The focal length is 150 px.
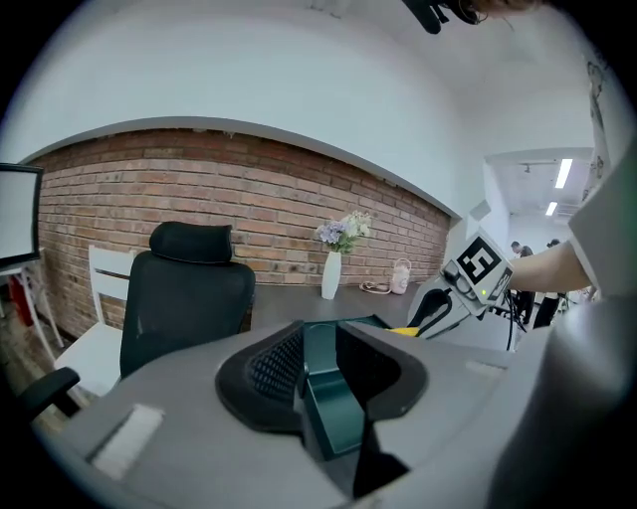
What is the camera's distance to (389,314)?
0.554 metres

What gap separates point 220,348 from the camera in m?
0.061

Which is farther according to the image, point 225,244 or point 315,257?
point 315,257

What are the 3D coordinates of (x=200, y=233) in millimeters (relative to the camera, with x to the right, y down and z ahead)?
(-419, -59, 440)

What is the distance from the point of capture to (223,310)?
1.296 feet

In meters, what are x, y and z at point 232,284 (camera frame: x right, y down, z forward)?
(-0.287, 0.113, 0.439)

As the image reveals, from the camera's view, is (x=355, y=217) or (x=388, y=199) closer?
(x=355, y=217)

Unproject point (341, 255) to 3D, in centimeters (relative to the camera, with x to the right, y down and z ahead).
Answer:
(11.2, 3.2, 81.4)

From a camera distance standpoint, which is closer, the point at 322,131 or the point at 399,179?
the point at 322,131

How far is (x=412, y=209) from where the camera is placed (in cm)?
99.8

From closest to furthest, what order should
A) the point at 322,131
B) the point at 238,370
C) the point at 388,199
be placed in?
the point at 238,370 < the point at 322,131 < the point at 388,199

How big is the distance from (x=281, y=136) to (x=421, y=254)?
1273 millimetres

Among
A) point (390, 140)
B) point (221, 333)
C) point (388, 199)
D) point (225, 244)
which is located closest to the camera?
point (221, 333)

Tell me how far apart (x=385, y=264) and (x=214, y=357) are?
3.374 ft

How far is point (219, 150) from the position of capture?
0.505 m

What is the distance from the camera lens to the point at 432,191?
87.3 centimetres

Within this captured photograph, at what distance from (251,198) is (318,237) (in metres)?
0.341

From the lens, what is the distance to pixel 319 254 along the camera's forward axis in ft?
2.499

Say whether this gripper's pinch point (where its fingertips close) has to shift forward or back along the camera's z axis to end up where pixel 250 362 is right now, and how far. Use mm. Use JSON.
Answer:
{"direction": "back", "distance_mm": 55}

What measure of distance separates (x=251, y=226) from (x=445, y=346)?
68.8cm

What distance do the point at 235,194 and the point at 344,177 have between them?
0.545 m

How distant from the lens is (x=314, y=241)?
0.739m

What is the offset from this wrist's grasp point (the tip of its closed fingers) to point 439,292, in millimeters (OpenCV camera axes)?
(196, 21, 106)

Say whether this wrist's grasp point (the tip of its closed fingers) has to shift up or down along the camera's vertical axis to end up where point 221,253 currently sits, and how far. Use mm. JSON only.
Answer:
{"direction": "up", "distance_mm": 44}

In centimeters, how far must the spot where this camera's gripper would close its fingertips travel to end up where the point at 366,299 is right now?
64.1

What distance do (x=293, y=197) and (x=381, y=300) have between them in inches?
25.66

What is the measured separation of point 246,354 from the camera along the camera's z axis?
0.197 ft
